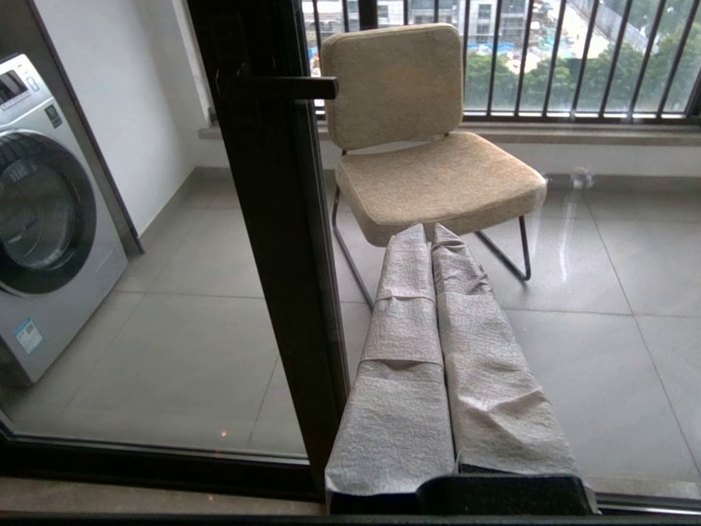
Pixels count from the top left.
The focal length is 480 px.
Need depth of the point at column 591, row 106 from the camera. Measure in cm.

197.5 centimetres.

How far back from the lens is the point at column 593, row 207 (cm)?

192.9 centimetres.

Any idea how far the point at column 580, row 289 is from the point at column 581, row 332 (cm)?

19.6 centimetres.

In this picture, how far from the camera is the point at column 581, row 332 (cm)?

147.0 centimetres.

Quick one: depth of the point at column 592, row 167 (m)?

2.005 metres.

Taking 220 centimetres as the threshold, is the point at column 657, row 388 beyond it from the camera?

No.

